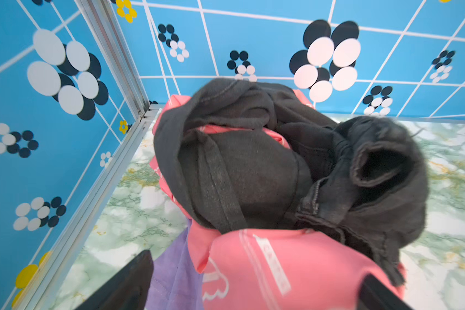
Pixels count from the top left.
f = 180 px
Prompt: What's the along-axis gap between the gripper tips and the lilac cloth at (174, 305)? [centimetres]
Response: 6.1 centimetres.

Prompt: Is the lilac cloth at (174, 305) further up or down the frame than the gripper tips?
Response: Down.

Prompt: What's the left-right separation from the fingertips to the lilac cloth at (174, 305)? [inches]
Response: Left 3.0 inches.

